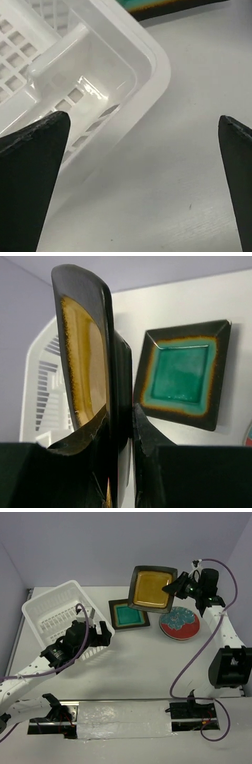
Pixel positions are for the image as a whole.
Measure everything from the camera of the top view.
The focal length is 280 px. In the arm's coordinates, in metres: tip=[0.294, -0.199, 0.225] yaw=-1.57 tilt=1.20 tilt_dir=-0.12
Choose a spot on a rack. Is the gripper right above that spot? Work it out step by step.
Rack: pixel (5, 51)
Going straight down, the gripper lands at: (118, 135)
Error right in the image ≈ -0.115 m
Error up in the image ≈ 0.108 m
Image right, in the arm's axes = (cos(yaw), sin(yaw)) = (cos(-1.57), sin(-1.57)) = (0.001, -1.000)
Image up, in the arm's axes = (-sin(yaw), cos(yaw)) = (1.000, 0.001)
Move = error right · image right + error up · image up = -0.115 · (0.001, -1.000) + 0.108 · (1.000, 0.001) = (0.108, 0.115) m
Goal = tip + move = (0.294, -0.199) + (0.108, 0.115) = (0.402, -0.084) m
Length of the move = √(0.108² + 0.115²) = 0.158 m
Lined up (within 0.02 m)? 0.158 ≥ 0.02, so no
